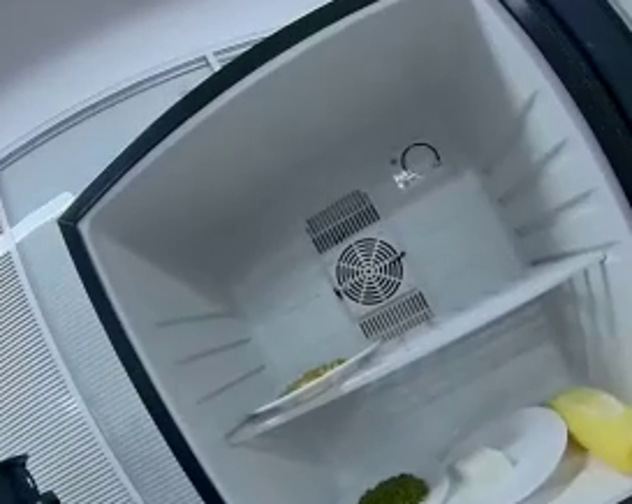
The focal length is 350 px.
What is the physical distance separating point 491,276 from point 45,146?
6.069 ft

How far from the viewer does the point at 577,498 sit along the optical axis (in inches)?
7.38

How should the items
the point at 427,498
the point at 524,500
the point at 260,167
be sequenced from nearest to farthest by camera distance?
the point at 524,500 → the point at 427,498 → the point at 260,167

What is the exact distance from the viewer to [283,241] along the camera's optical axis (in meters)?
0.465

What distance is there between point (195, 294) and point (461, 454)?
353 millimetres

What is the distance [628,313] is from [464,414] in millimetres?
242

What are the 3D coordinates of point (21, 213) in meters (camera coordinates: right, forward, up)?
(-1.266, 1.341, 0.251)

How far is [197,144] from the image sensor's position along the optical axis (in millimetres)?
290

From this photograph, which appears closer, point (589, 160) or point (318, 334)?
point (589, 160)

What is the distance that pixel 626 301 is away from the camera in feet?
0.707

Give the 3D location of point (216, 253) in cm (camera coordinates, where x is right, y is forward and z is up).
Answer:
(-13.0, 46.2, 0.2)

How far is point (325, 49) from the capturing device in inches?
10.50

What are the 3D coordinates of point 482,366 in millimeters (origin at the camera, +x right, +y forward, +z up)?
(208, 390, -132)

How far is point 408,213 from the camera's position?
43.2 centimetres

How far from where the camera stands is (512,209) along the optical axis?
36.2 centimetres

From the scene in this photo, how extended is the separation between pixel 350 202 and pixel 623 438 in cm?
37.6

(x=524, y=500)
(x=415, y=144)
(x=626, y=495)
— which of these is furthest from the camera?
(x=415, y=144)

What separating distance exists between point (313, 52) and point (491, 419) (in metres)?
0.432

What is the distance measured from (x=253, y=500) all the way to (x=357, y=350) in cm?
22.9

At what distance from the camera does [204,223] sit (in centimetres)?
40.3

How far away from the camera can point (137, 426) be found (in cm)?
111.6

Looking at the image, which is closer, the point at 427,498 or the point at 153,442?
the point at 427,498

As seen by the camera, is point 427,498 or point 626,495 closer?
point 626,495
